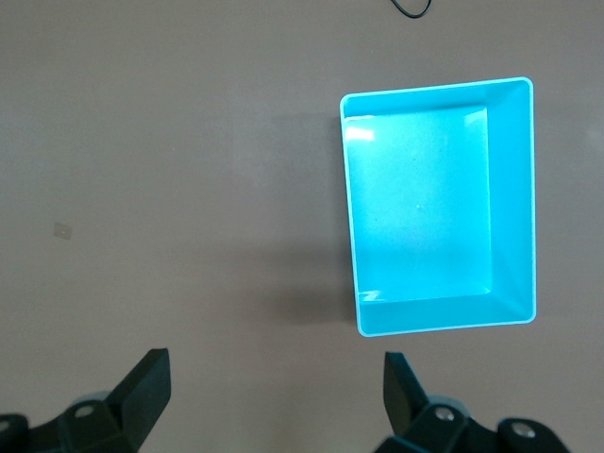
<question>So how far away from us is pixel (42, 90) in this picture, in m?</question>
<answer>0.56 meters.</answer>
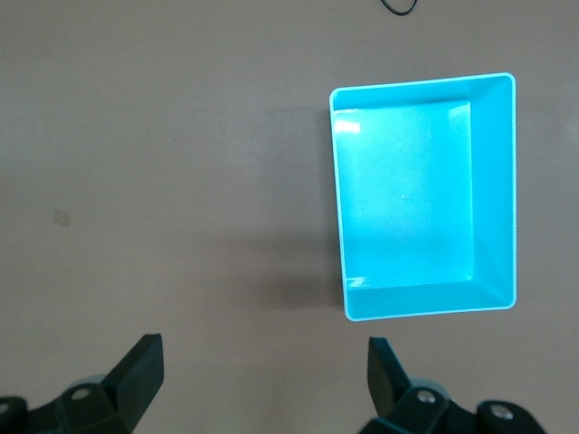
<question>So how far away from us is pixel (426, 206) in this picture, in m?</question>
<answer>0.57 meters.</answer>
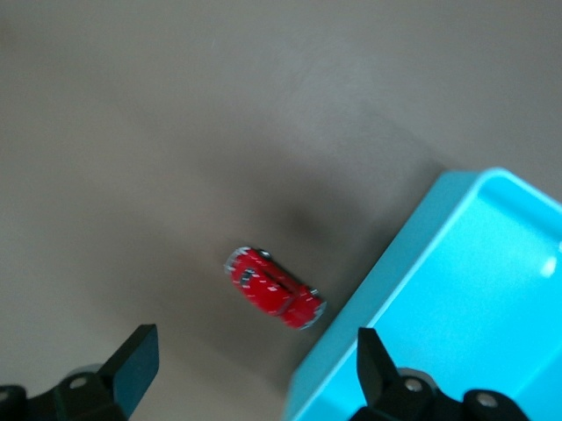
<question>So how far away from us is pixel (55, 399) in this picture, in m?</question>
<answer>0.10 meters.</answer>
